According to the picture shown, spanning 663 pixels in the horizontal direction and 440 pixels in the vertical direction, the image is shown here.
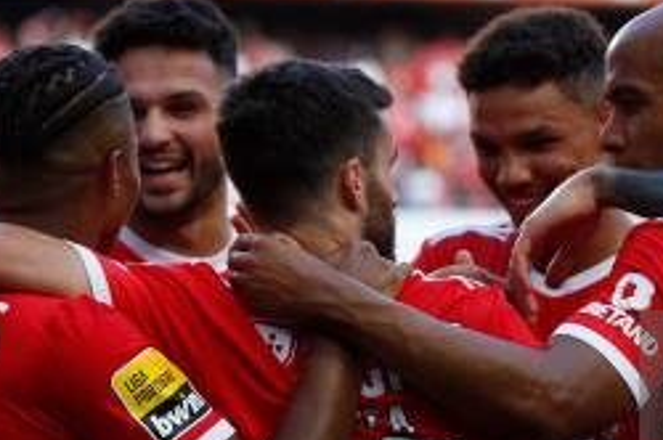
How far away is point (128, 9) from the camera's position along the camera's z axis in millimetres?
11866

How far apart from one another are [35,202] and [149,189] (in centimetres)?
322

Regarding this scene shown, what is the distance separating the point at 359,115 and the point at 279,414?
1.73 ft

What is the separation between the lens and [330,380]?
306 inches

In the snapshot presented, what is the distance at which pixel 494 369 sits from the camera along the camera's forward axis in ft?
25.6

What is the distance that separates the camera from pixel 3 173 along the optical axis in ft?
26.9

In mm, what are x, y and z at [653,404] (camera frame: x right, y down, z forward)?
(557, 319, 8330)

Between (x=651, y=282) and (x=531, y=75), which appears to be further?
(x=531, y=75)

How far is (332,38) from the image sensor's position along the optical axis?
57.5 meters

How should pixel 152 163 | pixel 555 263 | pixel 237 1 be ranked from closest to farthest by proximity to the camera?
pixel 555 263
pixel 152 163
pixel 237 1

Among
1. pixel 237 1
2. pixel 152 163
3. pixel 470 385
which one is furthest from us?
pixel 237 1

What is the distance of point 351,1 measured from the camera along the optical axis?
57.2 metres

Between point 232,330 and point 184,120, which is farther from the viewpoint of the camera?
point 184,120

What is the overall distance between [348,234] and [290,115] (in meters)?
0.26

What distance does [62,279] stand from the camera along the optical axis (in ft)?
26.0

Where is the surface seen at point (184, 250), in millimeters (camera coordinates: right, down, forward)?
(-350, 73, 11518)

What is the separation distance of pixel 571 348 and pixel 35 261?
0.90m

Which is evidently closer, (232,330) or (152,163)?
(232,330)

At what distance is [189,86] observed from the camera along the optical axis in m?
11.7

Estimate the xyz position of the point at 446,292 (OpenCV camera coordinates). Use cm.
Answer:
(19, 12, 815)

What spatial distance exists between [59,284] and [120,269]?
0.27 m

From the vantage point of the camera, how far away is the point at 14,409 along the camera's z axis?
778 cm

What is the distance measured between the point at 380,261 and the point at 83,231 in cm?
52
